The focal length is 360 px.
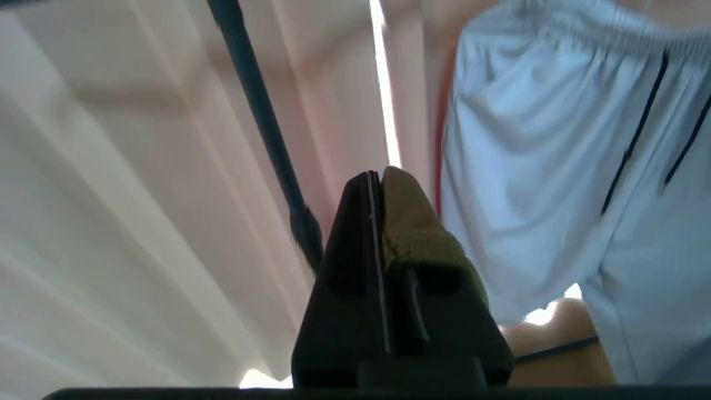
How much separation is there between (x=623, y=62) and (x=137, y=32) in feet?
1.837

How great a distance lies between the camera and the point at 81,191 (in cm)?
58.9

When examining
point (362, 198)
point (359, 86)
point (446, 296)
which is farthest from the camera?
point (359, 86)

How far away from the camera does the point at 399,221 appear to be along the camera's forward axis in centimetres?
10.3

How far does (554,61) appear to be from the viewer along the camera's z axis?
414mm

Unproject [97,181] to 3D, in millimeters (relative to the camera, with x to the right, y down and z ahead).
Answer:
(-392, -28, 562)

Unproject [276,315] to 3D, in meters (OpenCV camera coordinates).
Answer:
(-0.187, 0.289, 0.915)

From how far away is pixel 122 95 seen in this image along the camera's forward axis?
46.8 centimetres

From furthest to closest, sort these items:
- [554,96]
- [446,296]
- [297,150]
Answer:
[297,150], [554,96], [446,296]

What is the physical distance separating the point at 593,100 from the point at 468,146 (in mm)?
169

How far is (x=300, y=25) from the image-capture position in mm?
479

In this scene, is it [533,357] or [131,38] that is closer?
[131,38]

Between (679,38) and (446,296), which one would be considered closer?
(446,296)

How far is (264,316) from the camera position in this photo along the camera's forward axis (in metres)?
0.885

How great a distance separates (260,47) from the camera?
481 mm

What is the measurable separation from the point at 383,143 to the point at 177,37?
31.9 cm

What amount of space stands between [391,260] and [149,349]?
0.999 metres

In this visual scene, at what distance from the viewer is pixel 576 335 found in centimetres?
107.5

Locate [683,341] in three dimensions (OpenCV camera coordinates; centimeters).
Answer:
(50.2, 21.4, 54.1)

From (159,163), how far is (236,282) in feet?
1.052

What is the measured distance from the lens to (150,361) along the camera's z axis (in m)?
0.919

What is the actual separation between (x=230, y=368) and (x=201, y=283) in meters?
0.506
